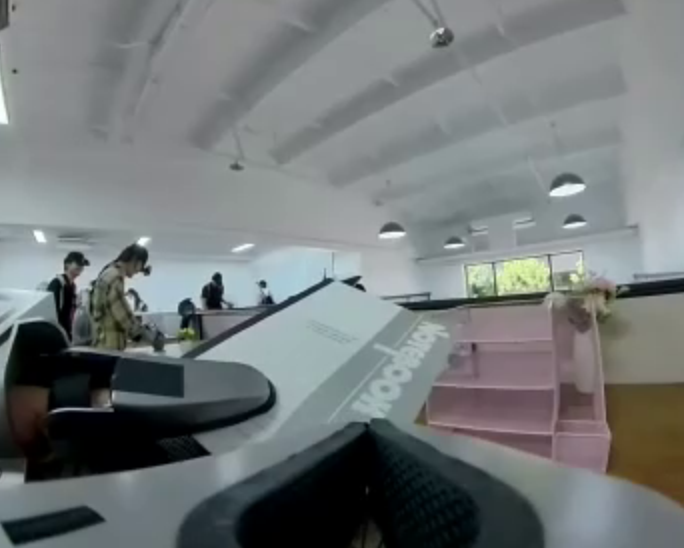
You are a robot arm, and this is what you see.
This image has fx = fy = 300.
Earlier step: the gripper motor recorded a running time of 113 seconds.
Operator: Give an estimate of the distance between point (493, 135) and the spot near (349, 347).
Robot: Somewhere around 5.10 metres.
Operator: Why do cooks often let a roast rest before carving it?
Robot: Resting helps the meat hold on to its juices so that less runs out when it is cut.
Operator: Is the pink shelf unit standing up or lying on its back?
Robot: The pink shelf unit is standing upright.
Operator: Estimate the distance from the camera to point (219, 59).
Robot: Roughly 2.72 metres.
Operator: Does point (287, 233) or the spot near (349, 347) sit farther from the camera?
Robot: That would be point (287, 233).
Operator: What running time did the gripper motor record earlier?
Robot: The gripper motor recorded a running time of 113 seconds.
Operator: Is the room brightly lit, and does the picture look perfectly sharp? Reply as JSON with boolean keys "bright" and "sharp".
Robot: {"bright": true, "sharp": false}
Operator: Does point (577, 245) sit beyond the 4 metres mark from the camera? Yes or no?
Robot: yes
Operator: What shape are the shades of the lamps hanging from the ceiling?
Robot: Rounded domes
